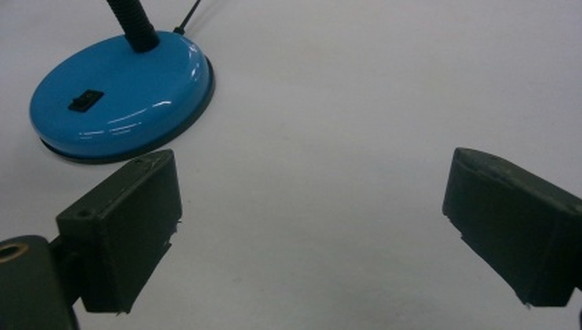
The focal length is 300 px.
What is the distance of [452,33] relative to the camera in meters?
0.267

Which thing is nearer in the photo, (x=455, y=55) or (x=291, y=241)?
(x=291, y=241)

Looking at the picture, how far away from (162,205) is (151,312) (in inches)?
3.66

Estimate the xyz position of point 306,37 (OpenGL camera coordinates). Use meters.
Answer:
(0.016, 0.121, -0.284)

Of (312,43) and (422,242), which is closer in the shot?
(422,242)

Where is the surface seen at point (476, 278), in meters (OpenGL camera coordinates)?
(0.088, -0.054, -0.140)

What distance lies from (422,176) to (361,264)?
6.7cm

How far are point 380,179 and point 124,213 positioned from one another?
145mm

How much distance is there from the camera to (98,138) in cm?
19.9

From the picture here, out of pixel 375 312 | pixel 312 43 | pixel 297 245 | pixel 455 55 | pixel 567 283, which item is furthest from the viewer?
pixel 312 43

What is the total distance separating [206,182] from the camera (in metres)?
0.190

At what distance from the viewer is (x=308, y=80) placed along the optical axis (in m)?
0.244

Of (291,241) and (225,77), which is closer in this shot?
(291,241)

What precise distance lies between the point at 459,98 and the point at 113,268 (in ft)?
0.761

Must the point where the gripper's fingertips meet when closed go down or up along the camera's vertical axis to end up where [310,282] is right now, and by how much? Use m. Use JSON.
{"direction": "down", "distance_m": 0.051}

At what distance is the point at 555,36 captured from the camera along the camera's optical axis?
251 millimetres

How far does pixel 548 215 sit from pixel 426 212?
104mm

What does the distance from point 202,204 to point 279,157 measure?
0.057 metres

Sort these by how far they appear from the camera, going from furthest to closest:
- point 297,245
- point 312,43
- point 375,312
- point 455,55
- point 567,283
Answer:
1. point 312,43
2. point 455,55
3. point 297,245
4. point 375,312
5. point 567,283

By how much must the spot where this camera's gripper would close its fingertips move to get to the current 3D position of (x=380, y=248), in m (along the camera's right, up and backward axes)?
(0.038, -0.036, -0.041)

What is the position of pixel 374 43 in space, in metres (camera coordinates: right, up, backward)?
(0.075, 0.109, -0.268)

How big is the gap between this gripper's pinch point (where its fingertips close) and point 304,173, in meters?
0.075

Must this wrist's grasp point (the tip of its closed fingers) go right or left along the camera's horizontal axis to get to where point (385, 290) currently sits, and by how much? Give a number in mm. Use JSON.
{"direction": "right", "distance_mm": 36}

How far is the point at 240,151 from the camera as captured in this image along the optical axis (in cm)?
20.3

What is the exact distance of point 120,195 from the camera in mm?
67

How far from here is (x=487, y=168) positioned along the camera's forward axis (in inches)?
3.02

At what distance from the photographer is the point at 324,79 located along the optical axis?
24.3cm
